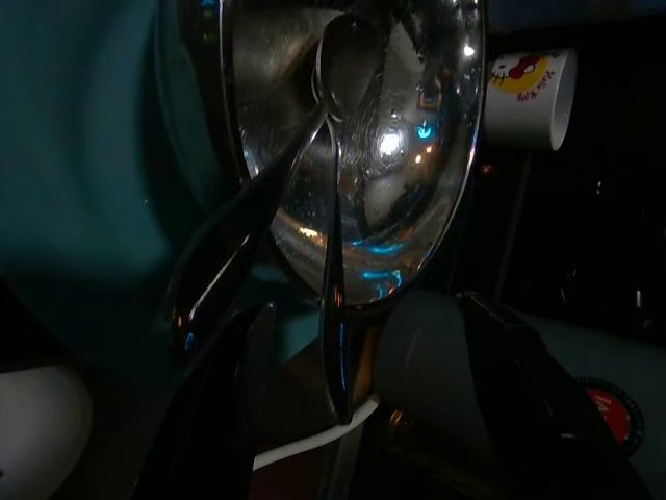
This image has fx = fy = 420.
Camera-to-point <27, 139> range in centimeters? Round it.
About 11 cm.
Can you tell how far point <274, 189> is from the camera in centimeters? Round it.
Around 9 cm.
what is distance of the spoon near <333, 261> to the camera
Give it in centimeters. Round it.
The camera is 13 cm from the spoon near <333, 261>.
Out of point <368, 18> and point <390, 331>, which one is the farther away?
Point <390, 331>, I'd say.
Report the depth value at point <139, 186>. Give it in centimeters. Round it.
Somewhere near 14 cm.
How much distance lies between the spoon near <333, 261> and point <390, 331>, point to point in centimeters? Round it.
They're about 25 cm apart.
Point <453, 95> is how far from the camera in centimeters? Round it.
The camera is 20 cm from point <453, 95>.
